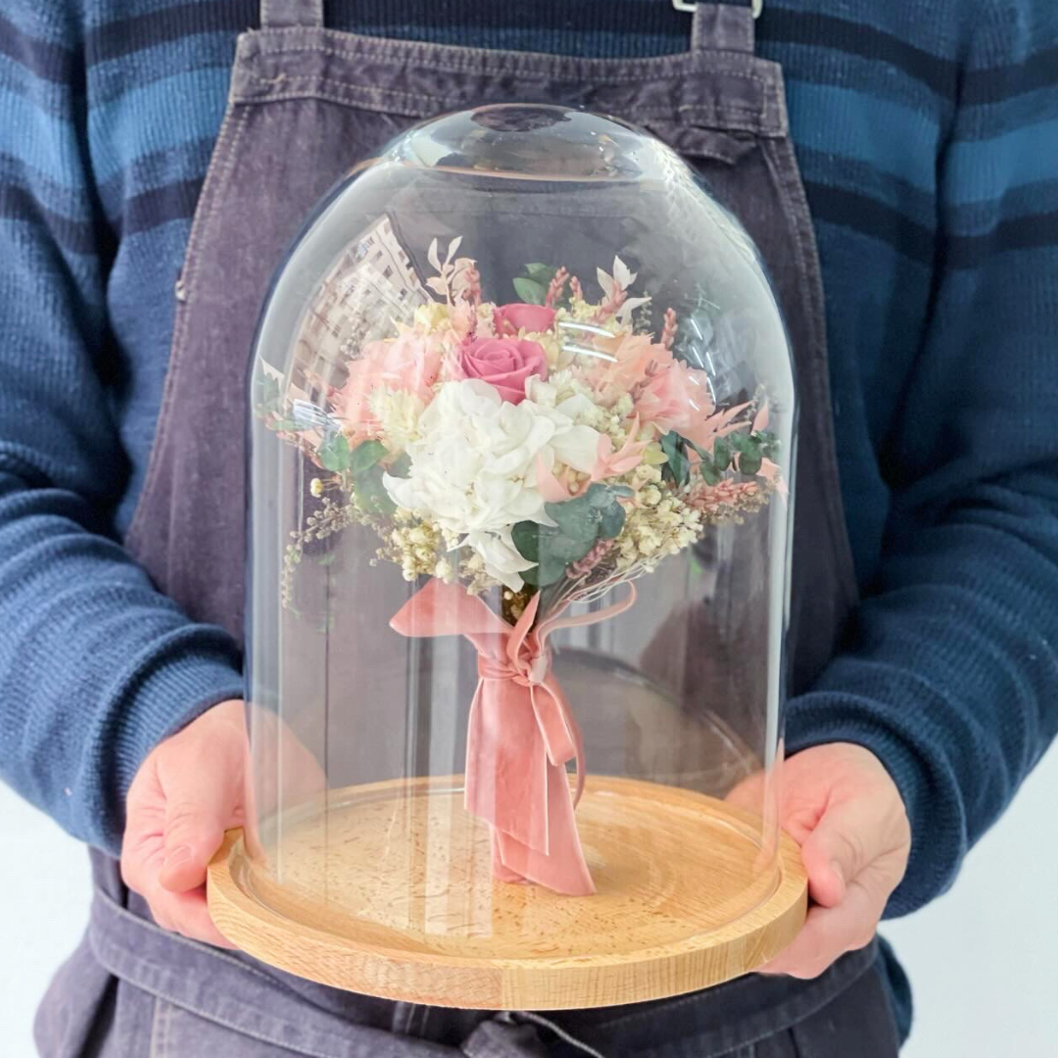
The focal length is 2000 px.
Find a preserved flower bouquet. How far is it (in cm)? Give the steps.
Pixel: (526, 498)
Edge pixels: (520, 878), (531, 264)
Size in the image = √((531 - 520)² + (878 - 264)²) = 614 px
Actual size ≈ 21.5 cm
Depth = focal length · actual size / size in the image = 2000 · 21.5 / 614 = 70.0 cm
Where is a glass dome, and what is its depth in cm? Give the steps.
Pixel: (519, 556)
Edge pixels: (513, 994), (532, 106)
Size in the image = √((532 - 513)² + (994 - 106)²) = 888 px
Actual size ≈ 32.9 cm
Depth = focal length · actual size / size in the image = 2000 · 32.9 / 888 = 74.1 cm
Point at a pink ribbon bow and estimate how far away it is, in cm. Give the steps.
Pixel: (516, 735)
Edge pixels: (462, 589), (557, 889)
Size in the image = √((557 - 462)² + (889 - 589)²) = 315 px
Actual size ≈ 11.5 cm
Depth = focal length · actual size / size in the image = 2000 · 11.5 / 315 = 73.0 cm
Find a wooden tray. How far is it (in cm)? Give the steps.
Pixel: (507, 937)
Edge pixels: (212, 898), (804, 898)
Size in the image = 804 - 212 = 592 px
Actual size ≈ 21.0 cm
Depth = focal length · actual size / size in the image = 2000 · 21.0 / 592 = 70.9 cm
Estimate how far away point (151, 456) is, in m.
0.91
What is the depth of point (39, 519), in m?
0.87
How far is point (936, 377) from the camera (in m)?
0.95
